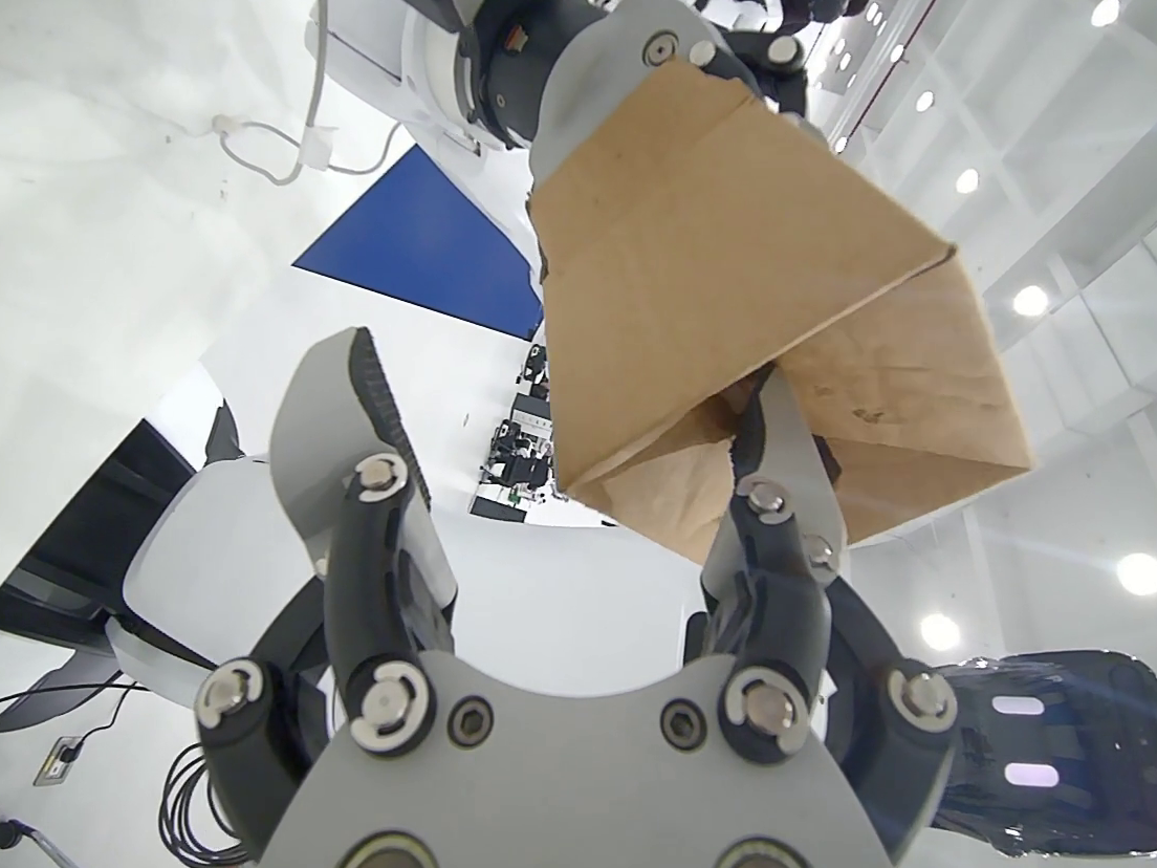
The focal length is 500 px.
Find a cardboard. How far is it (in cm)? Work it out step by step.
Position in the image: (705, 243)
Endpoints: (551, 373), (942, 239)
Size in pixels = sqrt((942 - 551)^2 + (373 - 239)^2) = 413 px
Real size ≈ 8.4 cm
Distance from the camera = focal length * real size / size in pixels = 500 * 8.4 / 413 = 10.2 cm
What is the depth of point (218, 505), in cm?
42.1
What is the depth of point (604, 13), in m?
0.167
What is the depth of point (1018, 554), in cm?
382.0
